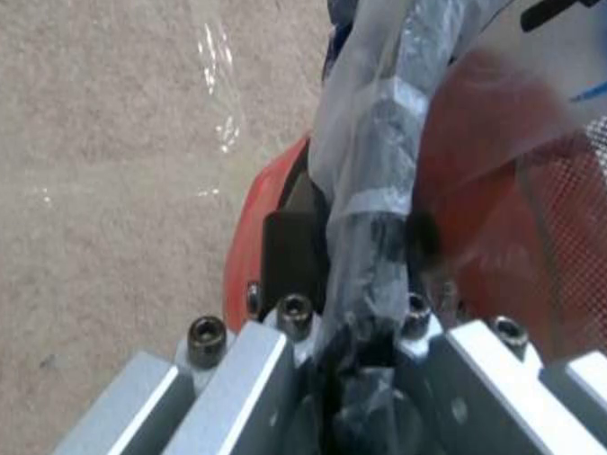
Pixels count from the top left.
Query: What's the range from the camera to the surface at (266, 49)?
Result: It's about 62.4 centimetres away.
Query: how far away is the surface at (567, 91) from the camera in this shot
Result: Approximately 18.0 centimetres.
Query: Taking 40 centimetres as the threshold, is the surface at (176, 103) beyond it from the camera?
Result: Yes
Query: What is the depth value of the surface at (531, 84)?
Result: I'd say 18.0 centimetres.
